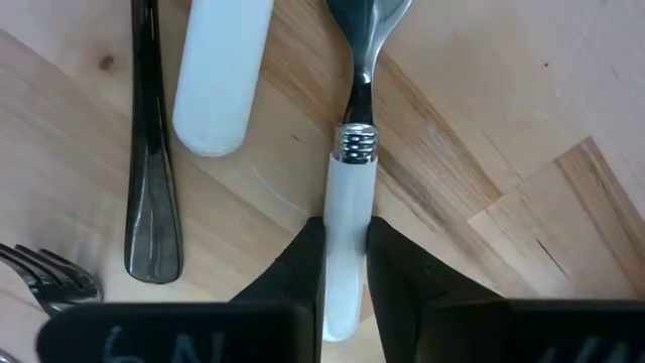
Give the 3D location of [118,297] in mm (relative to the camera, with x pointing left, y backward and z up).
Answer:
(59, -95, -34)

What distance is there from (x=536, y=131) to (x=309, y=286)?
0.065 meters

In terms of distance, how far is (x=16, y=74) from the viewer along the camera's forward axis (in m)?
0.060

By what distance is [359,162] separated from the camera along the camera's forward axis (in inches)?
2.91

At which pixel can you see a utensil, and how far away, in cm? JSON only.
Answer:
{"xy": [347, 211], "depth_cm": 8.0}

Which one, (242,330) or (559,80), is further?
(559,80)

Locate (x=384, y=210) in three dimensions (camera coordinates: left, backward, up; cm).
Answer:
(-1.7, -8.8, -0.8)

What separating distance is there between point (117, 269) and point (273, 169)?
51mm

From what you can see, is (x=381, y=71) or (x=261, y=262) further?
(x=261, y=262)

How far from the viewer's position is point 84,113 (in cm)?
6.5

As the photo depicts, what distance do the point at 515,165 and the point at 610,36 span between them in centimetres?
3.2

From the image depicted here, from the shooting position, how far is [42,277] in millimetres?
88

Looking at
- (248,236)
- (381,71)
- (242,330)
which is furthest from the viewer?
(248,236)

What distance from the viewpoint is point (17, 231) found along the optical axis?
0.079 meters

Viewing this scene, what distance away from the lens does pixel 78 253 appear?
8.3 centimetres

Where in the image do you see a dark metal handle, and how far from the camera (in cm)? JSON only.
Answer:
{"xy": [151, 151], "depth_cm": 6.9}

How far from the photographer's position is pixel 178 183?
0.074 m

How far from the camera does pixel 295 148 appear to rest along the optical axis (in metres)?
0.073

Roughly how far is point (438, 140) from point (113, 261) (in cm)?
8.7
